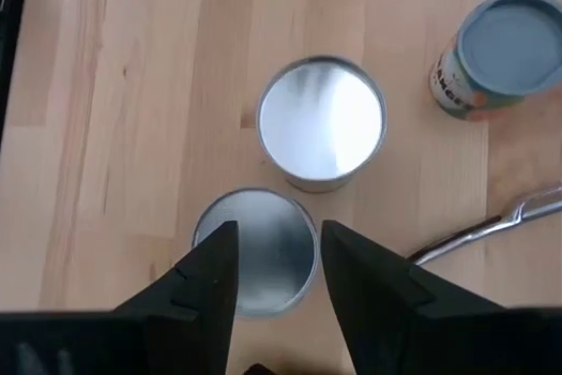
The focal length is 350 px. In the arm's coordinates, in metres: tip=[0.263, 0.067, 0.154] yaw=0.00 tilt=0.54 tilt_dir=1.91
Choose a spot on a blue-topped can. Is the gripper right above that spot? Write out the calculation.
Blue-topped can: pixel (509, 58)
Spot straight below the gripper: (294, 239)
Offset right in the picture ≈ 0.132 m
Offset up in the picture ≈ 0.110 m
Picture right, in the arm's axes = (cos(yaw), sin(yaw)) = (cos(0.00), sin(0.00)) = (1.000, 0.000)
Picture up, in the arm's axes = (-sin(yaw), cos(yaw)) = (0.000, 1.000)
Move = offset right × picture right + offset up × picture up = 0.132 × (1.000, 0.000) + 0.110 × (0.000, 1.000) = (0.132, 0.110) m
Goal = tip + move = (0.263, 0.067) + (0.132, 0.110) = (0.395, 0.177) m
Length of the move = √(0.132² + 0.110²) = 0.172 m
Lined up (within 0.02 m)? 0.172 ≥ 0.02, so no
